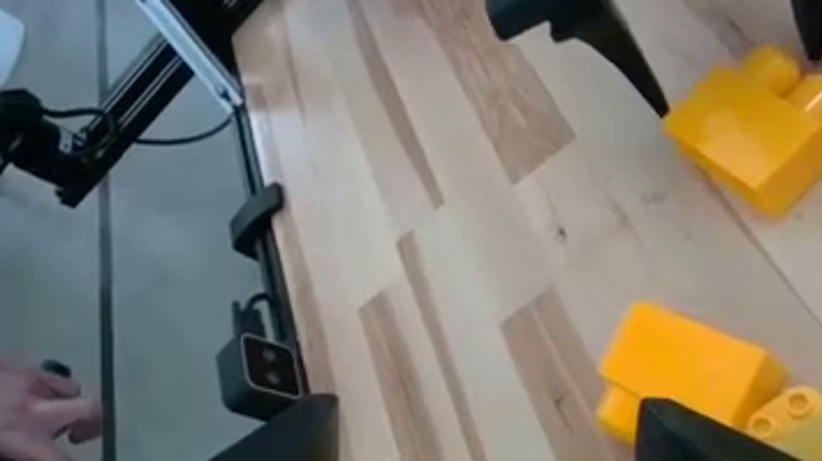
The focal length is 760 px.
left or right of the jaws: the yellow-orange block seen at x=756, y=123 My answer: right.
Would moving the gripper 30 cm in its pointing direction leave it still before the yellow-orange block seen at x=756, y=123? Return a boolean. False
